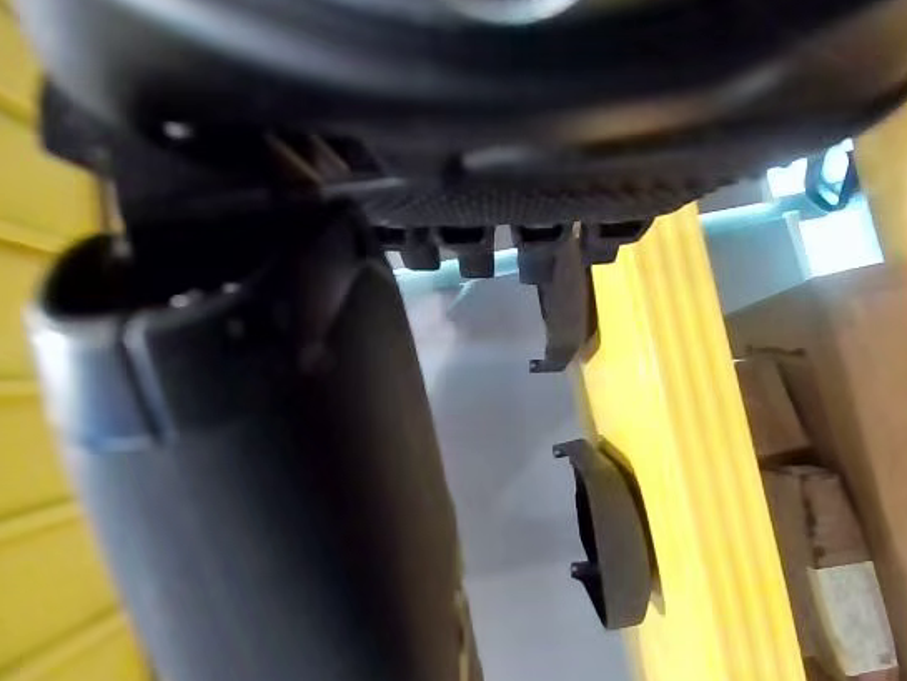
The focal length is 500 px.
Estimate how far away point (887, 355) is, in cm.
46.1
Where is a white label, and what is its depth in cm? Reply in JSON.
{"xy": [847, 591], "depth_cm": 44.5}
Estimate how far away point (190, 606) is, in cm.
6.2
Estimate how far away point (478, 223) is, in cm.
8.6
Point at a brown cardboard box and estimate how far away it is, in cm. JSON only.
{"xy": [876, 342], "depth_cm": 46.2}
